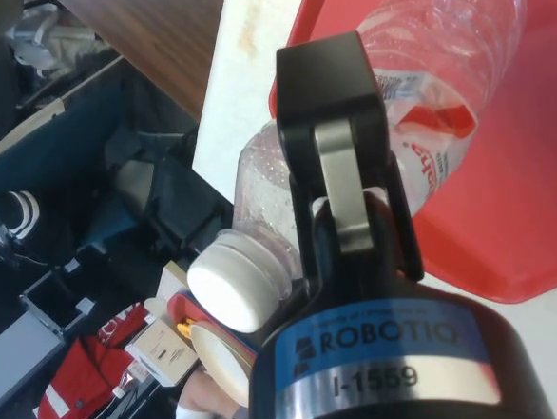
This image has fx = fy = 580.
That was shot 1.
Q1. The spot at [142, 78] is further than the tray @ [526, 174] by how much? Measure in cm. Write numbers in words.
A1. Two hundred one centimetres

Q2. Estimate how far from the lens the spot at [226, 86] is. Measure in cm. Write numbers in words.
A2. Fifty-four centimetres

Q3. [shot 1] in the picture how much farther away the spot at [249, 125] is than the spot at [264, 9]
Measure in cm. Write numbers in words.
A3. Twelve centimetres

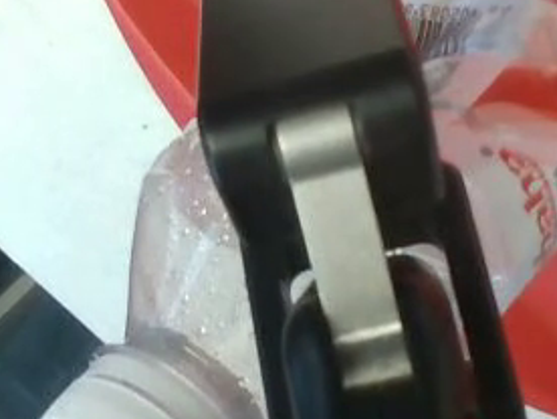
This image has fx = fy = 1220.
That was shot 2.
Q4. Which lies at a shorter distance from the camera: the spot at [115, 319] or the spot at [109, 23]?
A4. The spot at [109, 23]

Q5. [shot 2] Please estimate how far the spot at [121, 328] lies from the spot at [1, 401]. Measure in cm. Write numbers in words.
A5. Two hundred sixteen centimetres

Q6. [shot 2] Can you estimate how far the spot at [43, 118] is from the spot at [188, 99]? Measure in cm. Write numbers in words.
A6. Thirteen centimetres

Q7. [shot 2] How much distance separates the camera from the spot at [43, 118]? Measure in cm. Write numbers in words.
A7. Fifty-four centimetres

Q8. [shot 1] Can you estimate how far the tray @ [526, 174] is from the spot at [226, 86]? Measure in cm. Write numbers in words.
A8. Twenty-eight centimetres

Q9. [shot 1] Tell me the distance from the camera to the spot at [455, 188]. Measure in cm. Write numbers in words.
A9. Forty-three centimetres

